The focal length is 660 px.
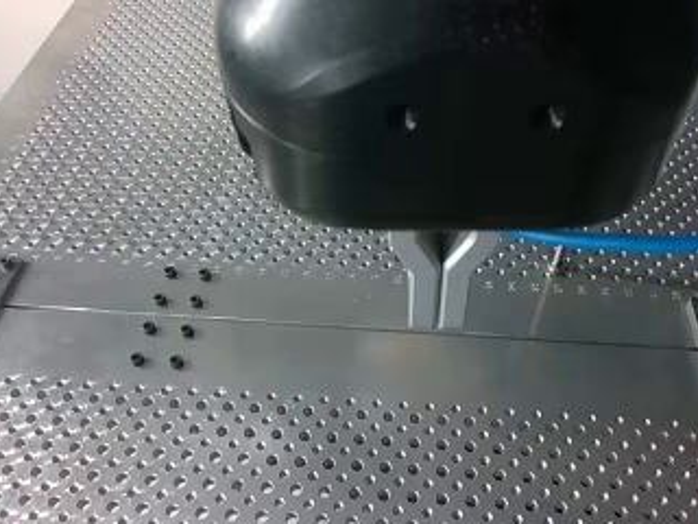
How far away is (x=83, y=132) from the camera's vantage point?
72.4cm

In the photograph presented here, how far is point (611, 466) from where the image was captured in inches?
17.95

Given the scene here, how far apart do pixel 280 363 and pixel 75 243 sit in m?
0.234

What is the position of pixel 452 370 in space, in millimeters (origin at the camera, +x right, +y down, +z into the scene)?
(81, 85, 513)

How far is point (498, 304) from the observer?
0.555 metres

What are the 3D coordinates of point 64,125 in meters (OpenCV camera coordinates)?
(-0.302, -0.145, 0.732)

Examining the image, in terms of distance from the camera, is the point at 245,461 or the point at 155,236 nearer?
the point at 245,461

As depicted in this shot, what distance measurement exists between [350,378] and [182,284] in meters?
0.174

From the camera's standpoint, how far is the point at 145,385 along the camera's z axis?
51.3cm

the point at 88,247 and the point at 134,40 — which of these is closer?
the point at 88,247

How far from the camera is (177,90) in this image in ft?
2.535

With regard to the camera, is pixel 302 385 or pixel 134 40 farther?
pixel 134 40

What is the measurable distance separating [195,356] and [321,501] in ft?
0.517

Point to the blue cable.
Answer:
(668, 243)

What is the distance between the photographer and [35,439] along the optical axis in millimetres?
485

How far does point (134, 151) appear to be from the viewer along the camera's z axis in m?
0.700

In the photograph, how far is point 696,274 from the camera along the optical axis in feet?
1.879

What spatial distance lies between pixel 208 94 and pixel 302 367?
0.386 metres
